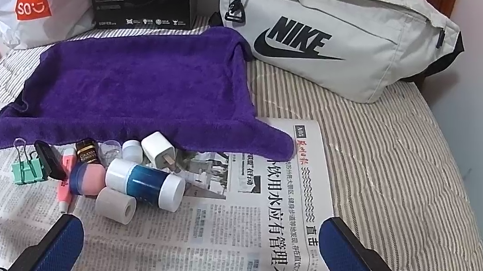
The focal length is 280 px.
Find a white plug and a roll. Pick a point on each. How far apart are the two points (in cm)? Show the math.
White plug: at (159, 149), depth ≈ 29.3 cm
Roll: at (116, 206), depth ≈ 24.5 cm
Difference across the image ≈ 6.2 cm
Depth difference = 29.3 - 24.5 = 4.8 cm
Total distance = √(difference across the image² + depth difference²) = √(6.2² + 4.8²) = 7.8 cm
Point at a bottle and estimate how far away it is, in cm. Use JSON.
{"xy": [146, 181], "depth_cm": 25.5}
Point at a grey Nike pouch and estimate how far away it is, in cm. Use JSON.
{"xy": [326, 25], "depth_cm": 34.2}
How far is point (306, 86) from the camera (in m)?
0.41
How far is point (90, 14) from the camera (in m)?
0.52
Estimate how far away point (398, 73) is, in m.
0.33
